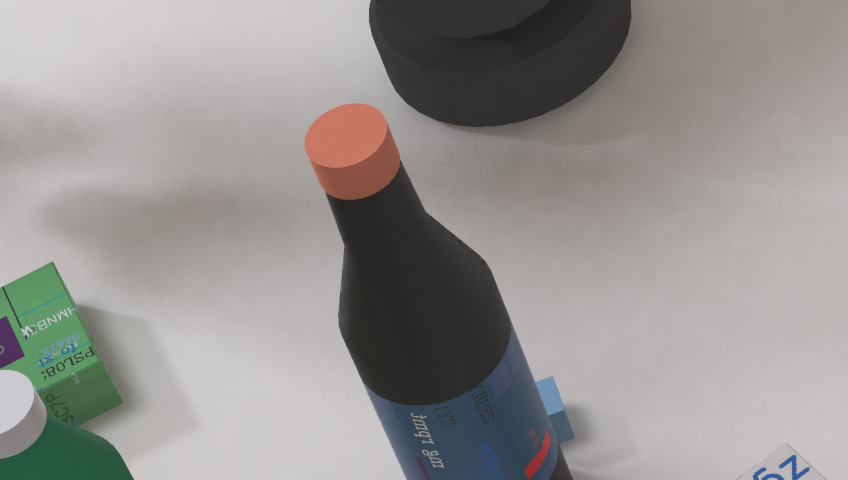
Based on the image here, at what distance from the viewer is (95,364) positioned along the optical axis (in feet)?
4.610

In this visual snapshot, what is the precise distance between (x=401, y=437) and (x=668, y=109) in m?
0.265

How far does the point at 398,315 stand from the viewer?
1.202m

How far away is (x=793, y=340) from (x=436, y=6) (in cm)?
21.4

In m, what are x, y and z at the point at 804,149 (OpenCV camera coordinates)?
(0.161, -0.038, 1.417)

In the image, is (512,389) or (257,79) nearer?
(512,389)

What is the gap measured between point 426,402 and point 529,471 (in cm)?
6.7

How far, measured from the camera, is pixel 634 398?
1.354m

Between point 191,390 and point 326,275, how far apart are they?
0.078 metres

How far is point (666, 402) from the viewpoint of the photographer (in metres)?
1.349

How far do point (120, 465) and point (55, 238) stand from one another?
0.292 m

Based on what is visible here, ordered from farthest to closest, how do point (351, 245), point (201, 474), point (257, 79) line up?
point (257, 79) > point (201, 474) > point (351, 245)

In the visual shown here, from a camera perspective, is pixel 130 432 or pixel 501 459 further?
pixel 130 432

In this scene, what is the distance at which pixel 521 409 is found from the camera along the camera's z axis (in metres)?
1.255

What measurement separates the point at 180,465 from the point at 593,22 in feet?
0.866

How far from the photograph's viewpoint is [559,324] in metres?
1.390

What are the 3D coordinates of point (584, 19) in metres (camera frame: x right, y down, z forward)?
(0.070, -0.096, 1.453)

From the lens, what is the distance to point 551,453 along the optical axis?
1286 millimetres

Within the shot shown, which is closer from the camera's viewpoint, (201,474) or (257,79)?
(201,474)

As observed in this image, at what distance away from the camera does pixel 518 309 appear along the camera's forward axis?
1.402m

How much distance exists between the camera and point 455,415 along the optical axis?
4.049 feet

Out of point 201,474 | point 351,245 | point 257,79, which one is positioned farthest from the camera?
point 257,79

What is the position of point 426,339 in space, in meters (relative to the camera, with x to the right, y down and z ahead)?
(0.001, 0.036, 1.207)
